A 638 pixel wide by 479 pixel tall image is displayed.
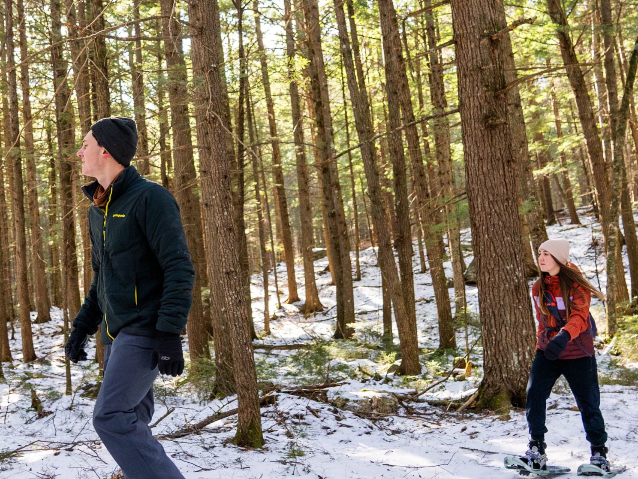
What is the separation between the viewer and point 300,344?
1511 centimetres

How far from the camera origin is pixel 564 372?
546 centimetres

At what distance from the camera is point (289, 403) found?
8056 millimetres

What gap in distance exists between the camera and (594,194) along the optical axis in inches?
784

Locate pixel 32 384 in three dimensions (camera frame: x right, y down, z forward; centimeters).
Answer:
(-552, 279, 1080)

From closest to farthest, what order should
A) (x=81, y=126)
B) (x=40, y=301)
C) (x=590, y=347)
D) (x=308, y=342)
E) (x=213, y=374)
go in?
(x=590, y=347)
(x=213, y=374)
(x=81, y=126)
(x=308, y=342)
(x=40, y=301)

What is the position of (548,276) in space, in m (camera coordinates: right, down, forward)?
(1.98, 0.32, 5.52)

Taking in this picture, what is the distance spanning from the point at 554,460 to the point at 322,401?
3276 millimetres

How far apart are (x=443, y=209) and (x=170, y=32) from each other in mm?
8147

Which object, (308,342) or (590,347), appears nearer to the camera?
(590,347)

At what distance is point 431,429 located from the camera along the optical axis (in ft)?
24.2

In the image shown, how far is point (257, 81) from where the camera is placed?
1440cm

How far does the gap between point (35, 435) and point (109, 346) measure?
4.84 metres

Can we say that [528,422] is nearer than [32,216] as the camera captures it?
Yes

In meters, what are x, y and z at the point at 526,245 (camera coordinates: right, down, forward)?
(5.19, 0.15, 15.91)

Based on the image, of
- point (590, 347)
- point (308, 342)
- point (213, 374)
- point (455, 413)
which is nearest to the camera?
point (590, 347)

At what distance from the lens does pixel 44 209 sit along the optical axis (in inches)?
1024

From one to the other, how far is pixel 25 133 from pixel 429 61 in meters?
11.1

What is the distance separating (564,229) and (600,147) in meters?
14.7

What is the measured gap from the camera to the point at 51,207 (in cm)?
1125

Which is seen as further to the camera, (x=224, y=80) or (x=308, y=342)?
(x=308, y=342)

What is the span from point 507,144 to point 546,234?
7658mm

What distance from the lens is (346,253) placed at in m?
16.2
